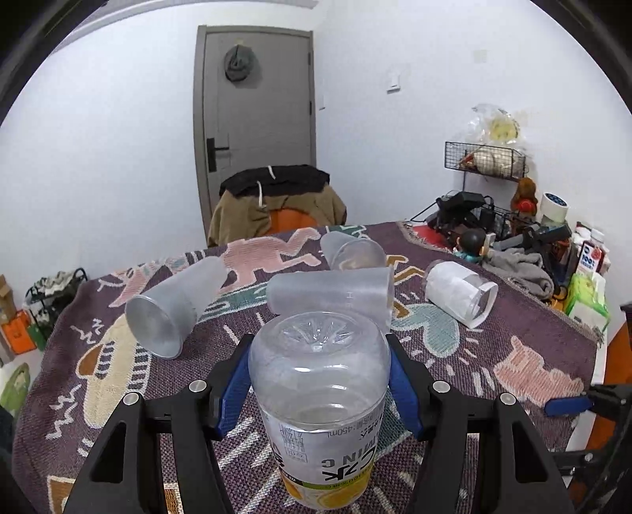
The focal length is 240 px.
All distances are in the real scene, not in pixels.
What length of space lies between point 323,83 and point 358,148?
2.177 ft

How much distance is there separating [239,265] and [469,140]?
0.777 m

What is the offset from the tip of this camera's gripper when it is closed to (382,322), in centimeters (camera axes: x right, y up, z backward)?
(6.7, -1.4, -11.4)

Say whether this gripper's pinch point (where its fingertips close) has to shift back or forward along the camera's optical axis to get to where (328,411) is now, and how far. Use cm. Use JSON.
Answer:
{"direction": "back", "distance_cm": 5.3}

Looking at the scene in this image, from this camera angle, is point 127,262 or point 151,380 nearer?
point 151,380

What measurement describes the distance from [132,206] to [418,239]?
1.662m

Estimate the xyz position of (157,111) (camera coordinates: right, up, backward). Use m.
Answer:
(-1.037, 1.055, -1.045)

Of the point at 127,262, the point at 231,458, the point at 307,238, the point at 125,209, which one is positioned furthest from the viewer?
the point at 127,262

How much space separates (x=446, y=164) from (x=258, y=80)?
1427mm

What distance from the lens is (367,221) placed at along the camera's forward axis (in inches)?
54.68

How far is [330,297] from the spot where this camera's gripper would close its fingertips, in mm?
141

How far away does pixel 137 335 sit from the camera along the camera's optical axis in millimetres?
234

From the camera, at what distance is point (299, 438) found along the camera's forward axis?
0.257 feet

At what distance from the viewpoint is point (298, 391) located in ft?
0.257

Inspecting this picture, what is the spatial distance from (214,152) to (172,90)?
0.581 m

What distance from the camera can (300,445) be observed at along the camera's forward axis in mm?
80

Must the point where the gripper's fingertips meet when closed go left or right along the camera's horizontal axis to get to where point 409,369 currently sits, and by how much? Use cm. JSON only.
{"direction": "right", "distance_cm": 3.5}

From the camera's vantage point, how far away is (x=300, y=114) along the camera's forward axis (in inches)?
60.08

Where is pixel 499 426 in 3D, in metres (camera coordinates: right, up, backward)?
(0.056, -0.047, -0.048)

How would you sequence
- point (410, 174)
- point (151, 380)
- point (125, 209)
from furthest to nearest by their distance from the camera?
point (125, 209) > point (410, 174) > point (151, 380)

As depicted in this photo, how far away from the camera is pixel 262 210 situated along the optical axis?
1.020 meters

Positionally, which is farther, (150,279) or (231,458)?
(150,279)

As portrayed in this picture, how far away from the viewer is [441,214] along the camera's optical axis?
554 millimetres

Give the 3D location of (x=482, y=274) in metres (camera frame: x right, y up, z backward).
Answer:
(0.304, 0.000, -0.379)

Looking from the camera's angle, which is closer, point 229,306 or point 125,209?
point 229,306

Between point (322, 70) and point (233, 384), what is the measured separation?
6.369 feet

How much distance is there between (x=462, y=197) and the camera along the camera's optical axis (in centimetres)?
48.2
